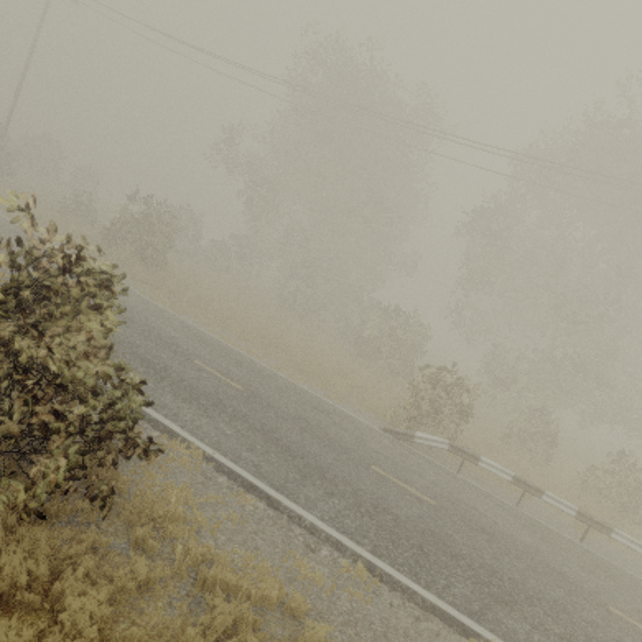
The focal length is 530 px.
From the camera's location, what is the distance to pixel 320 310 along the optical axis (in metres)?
32.8

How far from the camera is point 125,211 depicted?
2592 cm

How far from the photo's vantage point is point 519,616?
28.6ft

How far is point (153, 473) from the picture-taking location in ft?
28.8

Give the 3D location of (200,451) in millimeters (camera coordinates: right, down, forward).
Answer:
(-2290, 2529, 9994)

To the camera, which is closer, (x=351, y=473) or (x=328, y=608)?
(x=328, y=608)

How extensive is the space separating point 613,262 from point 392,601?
26.5 m

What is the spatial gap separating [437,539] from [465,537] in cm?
96

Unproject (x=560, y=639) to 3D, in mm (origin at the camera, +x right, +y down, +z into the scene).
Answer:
(4135, 5509, 8497)

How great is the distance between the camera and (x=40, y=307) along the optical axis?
6561 mm

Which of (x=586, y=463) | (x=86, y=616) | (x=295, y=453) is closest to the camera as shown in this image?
(x=86, y=616)

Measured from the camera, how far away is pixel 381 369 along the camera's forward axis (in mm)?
27210

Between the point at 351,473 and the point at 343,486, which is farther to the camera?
the point at 351,473

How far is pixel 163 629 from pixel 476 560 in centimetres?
651

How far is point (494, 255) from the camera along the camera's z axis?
1051 inches

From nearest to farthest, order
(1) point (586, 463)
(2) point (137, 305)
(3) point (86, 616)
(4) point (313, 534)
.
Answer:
(3) point (86, 616), (4) point (313, 534), (2) point (137, 305), (1) point (586, 463)

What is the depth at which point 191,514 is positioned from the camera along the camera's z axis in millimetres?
8243

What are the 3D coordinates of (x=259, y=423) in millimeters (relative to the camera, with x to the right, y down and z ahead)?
(-1441, 2475, 12381)

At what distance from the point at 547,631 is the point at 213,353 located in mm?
11651

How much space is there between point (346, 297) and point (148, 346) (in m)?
21.7

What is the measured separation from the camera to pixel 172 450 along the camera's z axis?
10.00 meters

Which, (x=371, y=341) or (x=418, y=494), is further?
(x=371, y=341)

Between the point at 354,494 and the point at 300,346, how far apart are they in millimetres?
13432
